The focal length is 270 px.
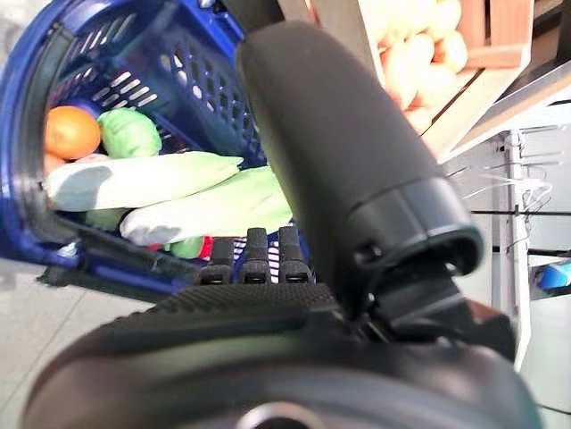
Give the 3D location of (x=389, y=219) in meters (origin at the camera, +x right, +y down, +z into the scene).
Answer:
(0.021, 0.002, 0.052)

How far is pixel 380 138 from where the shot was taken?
0.060 m

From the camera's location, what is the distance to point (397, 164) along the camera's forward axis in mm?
56

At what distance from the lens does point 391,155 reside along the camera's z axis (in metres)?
0.057

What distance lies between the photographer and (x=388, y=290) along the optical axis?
0.057 metres

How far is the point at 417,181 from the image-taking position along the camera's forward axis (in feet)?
0.176

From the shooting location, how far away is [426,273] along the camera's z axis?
2.24 inches

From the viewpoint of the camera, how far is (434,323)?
54 mm

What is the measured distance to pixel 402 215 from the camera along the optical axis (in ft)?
0.169

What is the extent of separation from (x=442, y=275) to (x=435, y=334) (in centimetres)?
1.2

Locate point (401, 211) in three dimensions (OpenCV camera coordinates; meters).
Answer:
(0.023, 0.000, 0.052)
